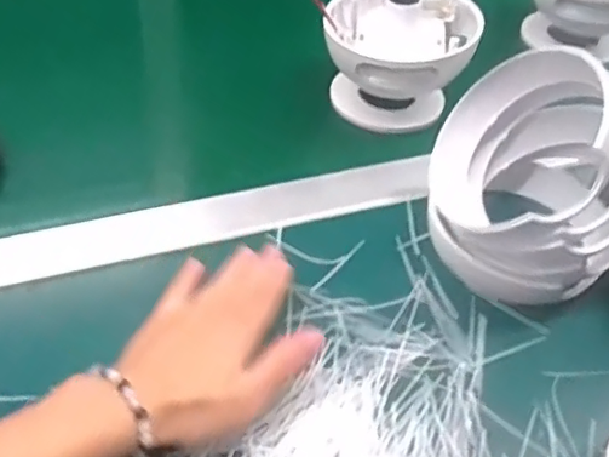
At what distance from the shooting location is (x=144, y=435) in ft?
1.049

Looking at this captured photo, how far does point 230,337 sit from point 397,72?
0.818 ft

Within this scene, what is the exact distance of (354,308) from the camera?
428 millimetres

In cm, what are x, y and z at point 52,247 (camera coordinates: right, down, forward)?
(-16.5, 1.3, 44.7)

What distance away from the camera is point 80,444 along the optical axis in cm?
30.5

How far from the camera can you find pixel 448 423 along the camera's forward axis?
1.258 feet

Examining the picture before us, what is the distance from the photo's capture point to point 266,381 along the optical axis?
35.0 cm

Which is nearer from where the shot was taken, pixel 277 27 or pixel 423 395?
pixel 423 395

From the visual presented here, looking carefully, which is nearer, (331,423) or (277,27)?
(331,423)

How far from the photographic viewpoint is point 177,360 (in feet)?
1.153

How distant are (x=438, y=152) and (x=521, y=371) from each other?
0.147 meters

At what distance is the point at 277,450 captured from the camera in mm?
356

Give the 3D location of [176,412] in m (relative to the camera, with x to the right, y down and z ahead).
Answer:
(-0.061, 0.087, 0.327)

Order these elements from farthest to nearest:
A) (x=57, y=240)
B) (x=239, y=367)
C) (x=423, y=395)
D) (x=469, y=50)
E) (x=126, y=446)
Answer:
(x=469, y=50) → (x=57, y=240) → (x=423, y=395) → (x=239, y=367) → (x=126, y=446)

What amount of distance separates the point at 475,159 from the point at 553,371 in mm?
148

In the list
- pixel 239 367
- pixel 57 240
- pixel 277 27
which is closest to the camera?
pixel 239 367

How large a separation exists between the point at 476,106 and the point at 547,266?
112mm

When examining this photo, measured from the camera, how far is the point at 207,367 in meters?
0.349

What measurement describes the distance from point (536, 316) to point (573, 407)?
0.061 metres

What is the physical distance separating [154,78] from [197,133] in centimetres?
11.1

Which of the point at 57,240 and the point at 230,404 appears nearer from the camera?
the point at 230,404

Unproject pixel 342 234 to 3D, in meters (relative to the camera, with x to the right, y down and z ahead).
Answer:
(0.025, 0.004, 0.472)

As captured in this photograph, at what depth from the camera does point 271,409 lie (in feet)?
1.219
